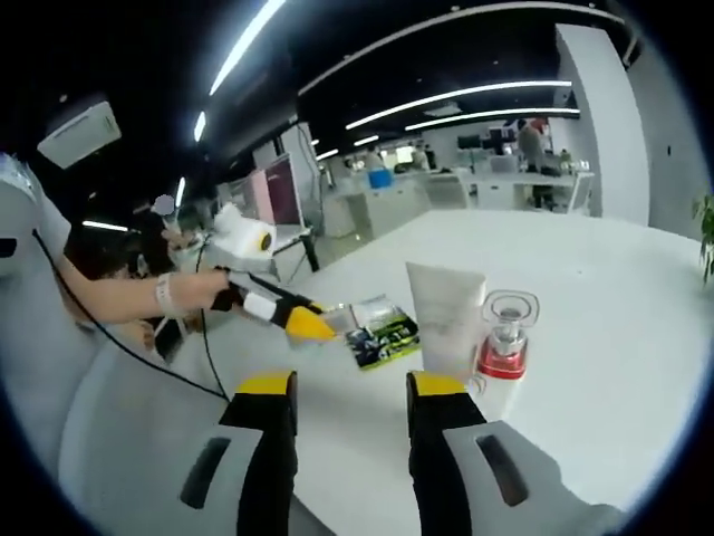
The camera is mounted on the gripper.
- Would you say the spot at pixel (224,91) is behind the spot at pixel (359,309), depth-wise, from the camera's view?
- yes
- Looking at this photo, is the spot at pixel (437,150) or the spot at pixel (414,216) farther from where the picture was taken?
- the spot at pixel (437,150)
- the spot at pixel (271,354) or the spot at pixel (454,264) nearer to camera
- the spot at pixel (271,354)
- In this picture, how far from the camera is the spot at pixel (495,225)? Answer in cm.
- approx. 75.7 cm
